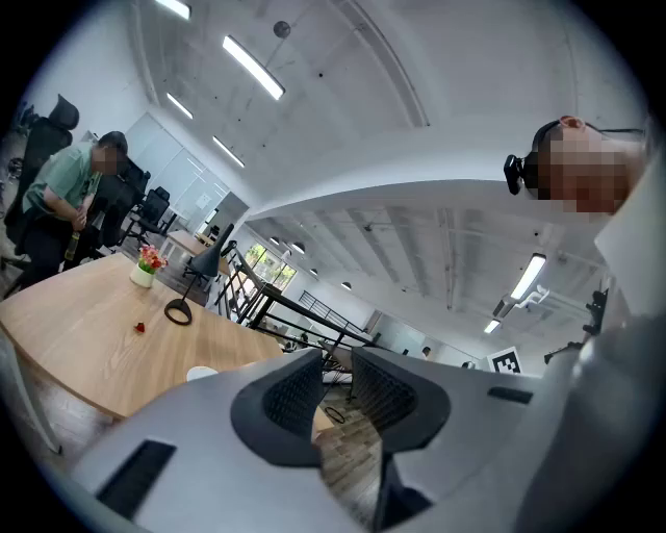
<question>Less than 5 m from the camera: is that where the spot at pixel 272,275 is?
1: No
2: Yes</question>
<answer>1</answer>
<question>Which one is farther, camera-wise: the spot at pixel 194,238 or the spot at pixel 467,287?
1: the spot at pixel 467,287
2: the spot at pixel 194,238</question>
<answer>1</answer>
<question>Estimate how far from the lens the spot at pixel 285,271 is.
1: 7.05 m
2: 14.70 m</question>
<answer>1</answer>
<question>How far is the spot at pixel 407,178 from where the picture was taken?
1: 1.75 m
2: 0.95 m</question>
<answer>2</answer>
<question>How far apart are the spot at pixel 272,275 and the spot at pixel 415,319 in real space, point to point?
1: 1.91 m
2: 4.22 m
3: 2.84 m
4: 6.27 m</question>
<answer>4</answer>
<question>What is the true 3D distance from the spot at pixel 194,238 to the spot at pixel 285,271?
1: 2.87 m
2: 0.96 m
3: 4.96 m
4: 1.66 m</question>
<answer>3</answer>
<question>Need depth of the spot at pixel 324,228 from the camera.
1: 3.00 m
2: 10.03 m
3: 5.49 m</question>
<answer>3</answer>
